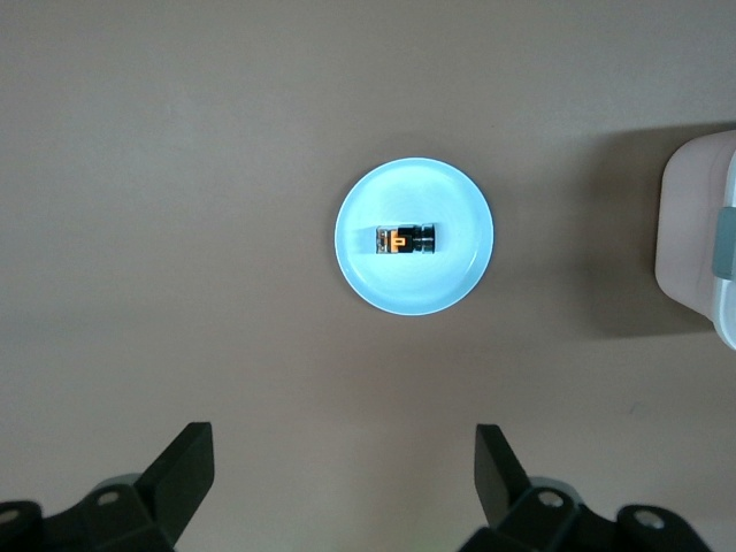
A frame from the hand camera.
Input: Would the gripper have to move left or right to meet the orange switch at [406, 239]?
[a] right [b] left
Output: a
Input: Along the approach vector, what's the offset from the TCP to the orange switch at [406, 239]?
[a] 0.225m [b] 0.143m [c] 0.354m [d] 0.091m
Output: c
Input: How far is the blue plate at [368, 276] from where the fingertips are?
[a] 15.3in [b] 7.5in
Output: a
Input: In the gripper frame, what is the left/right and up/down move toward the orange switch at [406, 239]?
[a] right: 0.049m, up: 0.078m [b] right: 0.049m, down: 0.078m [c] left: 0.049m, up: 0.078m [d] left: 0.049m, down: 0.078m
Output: a
